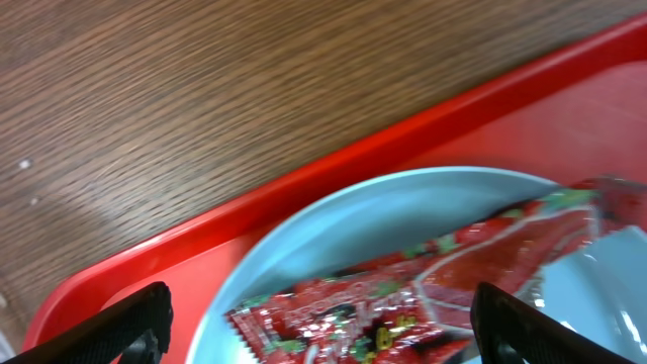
The TCP must translate sideways to align with the red strawberry-print wrapper located at (378, 313), by 2 cm to the right.
Measured in the wrist cam image, the red strawberry-print wrapper located at (378, 313)'s vertical distance from the end effector's aim line is 2 cm down.
